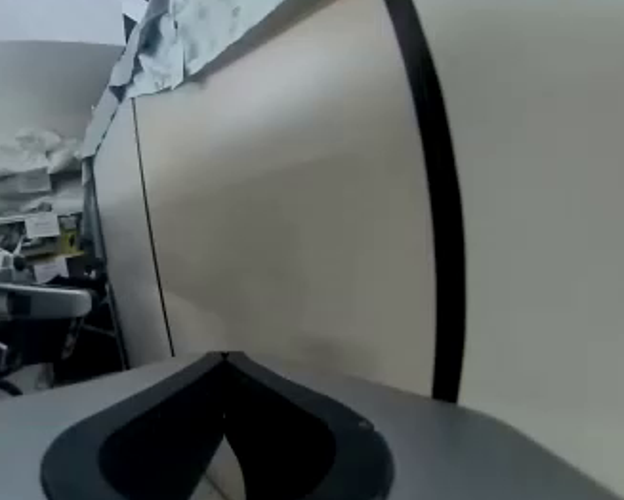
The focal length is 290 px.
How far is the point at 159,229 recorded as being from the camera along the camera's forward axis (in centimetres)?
77.3

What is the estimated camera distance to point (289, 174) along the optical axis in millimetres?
400

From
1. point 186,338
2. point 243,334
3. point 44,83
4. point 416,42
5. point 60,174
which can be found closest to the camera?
point 416,42

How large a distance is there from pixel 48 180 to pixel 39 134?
0.438 metres

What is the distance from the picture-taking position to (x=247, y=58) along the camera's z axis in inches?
15.49

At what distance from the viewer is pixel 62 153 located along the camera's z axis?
1.721m

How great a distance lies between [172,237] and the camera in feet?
2.336

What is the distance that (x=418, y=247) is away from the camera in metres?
0.309

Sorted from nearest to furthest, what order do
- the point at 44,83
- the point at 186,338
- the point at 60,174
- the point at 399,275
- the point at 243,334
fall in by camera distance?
the point at 399,275 → the point at 243,334 → the point at 186,338 → the point at 44,83 → the point at 60,174

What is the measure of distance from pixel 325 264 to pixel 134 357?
1.457 meters

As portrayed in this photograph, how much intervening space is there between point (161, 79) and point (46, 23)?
1.679 m

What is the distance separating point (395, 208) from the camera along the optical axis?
1.035ft

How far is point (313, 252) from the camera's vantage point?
0.404 meters

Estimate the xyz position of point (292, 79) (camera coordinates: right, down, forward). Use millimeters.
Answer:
(-16, -229, 352)

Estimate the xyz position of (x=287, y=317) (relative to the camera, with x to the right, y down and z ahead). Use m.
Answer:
(-0.038, 0.111, 0.472)

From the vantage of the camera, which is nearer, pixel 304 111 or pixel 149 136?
pixel 304 111

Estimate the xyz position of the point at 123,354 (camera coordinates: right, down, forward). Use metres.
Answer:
(-1.097, 0.673, 1.460)

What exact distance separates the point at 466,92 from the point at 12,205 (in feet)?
9.631

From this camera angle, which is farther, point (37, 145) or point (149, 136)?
point (37, 145)

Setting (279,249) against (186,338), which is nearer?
(279,249)

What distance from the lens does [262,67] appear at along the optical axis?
0.378 meters

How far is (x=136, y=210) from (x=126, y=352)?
106.6 cm

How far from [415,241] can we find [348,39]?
0.774ft
